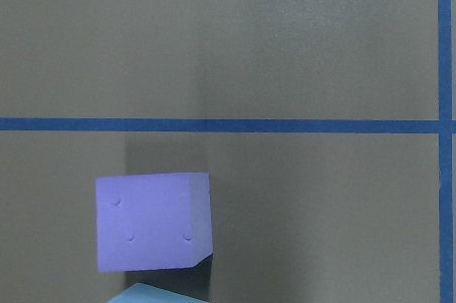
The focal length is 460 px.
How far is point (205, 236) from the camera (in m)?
0.334
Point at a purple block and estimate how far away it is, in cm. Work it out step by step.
Location: (153, 217)
Edges: (151, 175), (156, 268)
Apparent size = √((156 − 151)² + (268 − 175)²) = 93 px
Actual size ≈ 5.9 cm
Distance from the camera = focal length × actual size ÷ apparent size = 460 × 5.9 ÷ 93 = 29.2 cm
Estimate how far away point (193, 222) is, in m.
0.302
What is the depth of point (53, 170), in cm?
36.5
